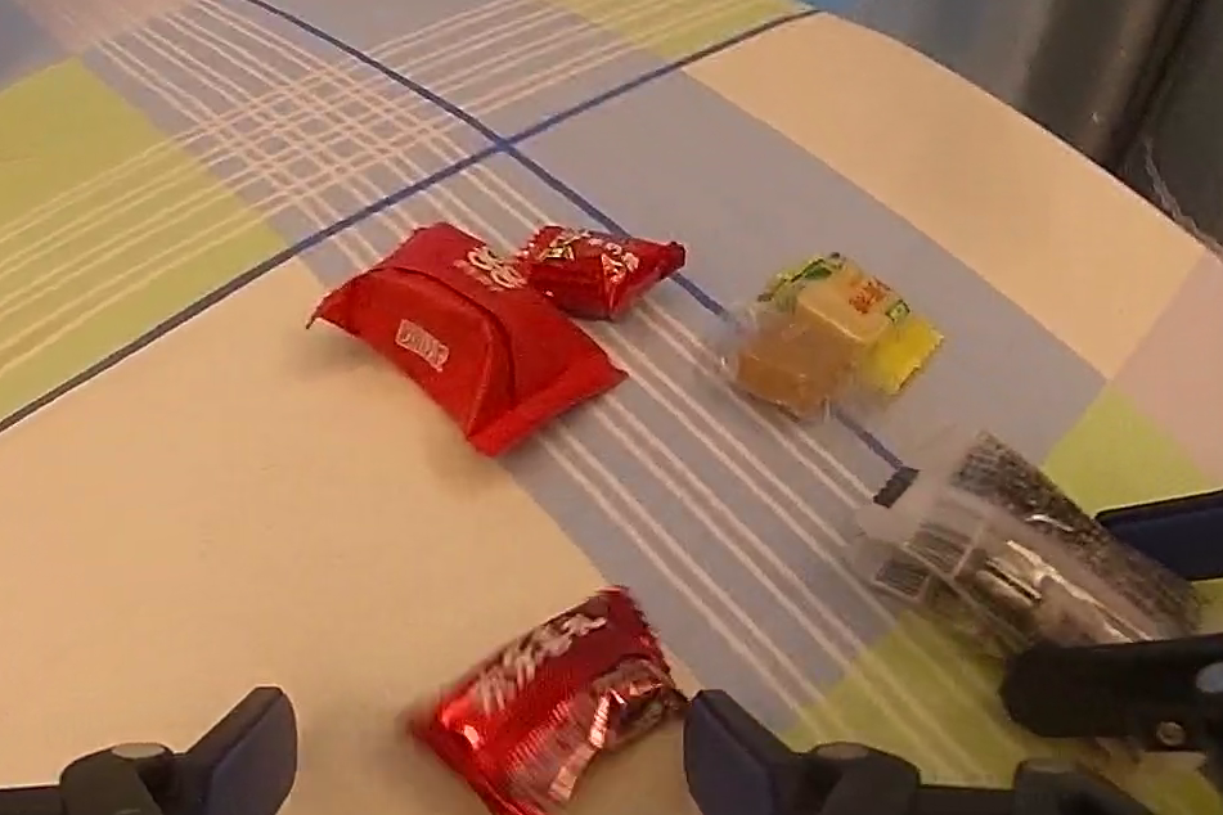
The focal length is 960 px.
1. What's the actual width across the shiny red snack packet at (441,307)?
Maybe 1.3 in.
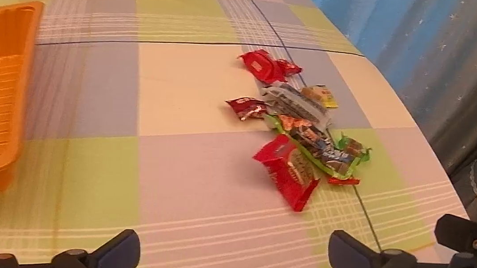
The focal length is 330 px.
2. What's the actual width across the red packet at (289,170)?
Maybe 1.4 in.
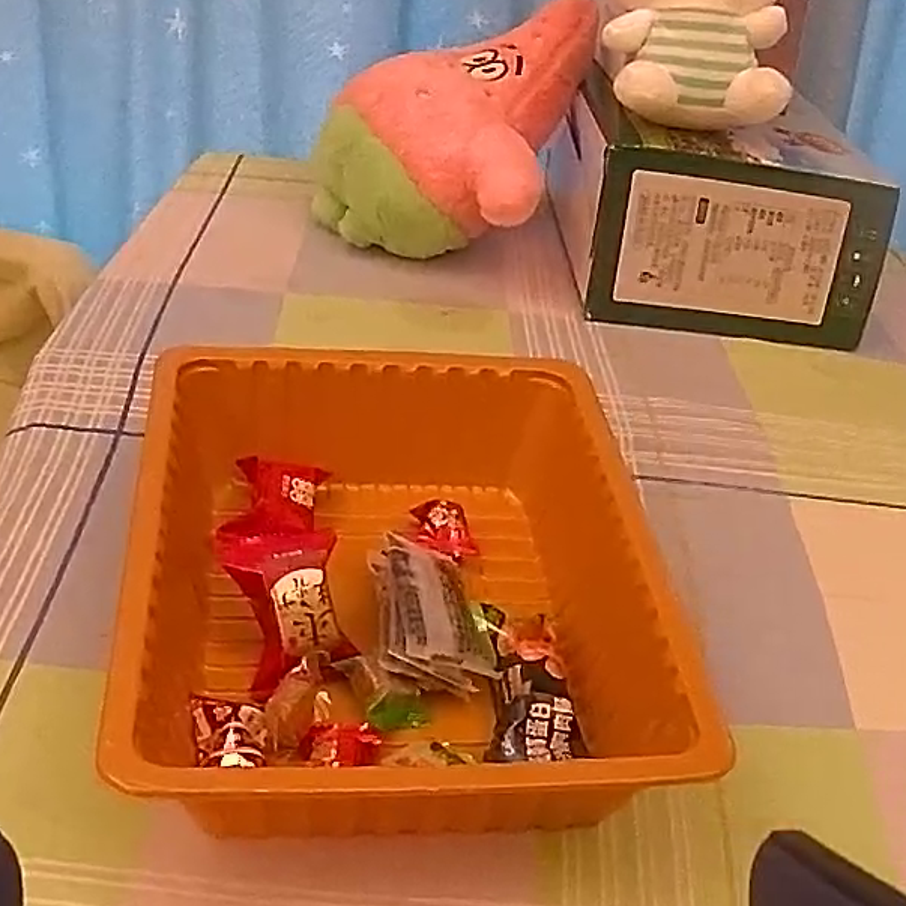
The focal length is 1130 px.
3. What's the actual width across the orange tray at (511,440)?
Maybe 8.3 in.
